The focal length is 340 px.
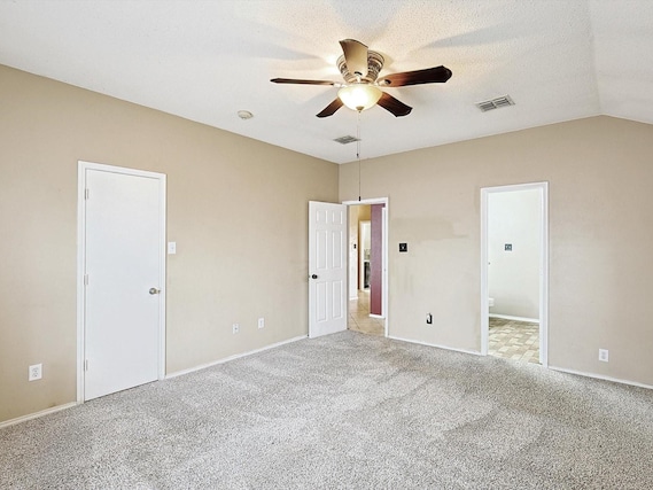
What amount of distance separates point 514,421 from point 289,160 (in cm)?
401

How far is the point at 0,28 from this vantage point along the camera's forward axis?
2.24m

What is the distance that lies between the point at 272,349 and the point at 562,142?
422 centimetres

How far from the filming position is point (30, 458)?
7.58 ft

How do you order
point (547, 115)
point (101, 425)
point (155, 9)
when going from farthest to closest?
point (547, 115) > point (101, 425) > point (155, 9)

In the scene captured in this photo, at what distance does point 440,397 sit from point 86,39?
3.83 metres

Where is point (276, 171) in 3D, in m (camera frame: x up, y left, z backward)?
(1.01, 0.68, -4.75)

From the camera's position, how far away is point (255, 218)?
450 centimetres

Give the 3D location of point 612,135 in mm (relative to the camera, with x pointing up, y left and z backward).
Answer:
(1095, -2872, -3332)

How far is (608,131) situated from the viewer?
335 cm

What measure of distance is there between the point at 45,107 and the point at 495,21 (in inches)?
134

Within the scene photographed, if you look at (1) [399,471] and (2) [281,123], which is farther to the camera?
(2) [281,123]

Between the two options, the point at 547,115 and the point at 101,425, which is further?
the point at 547,115

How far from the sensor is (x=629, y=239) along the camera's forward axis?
3239 millimetres

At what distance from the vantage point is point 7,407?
2.74 m

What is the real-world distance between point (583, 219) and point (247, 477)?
3845 mm

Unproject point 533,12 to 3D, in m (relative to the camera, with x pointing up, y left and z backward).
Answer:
(1.31, -1.16, -1.89)

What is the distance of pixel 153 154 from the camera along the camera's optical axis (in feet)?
11.7

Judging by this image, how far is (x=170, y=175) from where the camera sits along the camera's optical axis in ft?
12.1

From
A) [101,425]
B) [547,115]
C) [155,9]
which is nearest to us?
[155,9]

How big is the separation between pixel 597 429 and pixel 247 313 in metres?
3.61

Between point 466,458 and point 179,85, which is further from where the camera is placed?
point 179,85

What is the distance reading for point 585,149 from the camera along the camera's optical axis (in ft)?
11.4
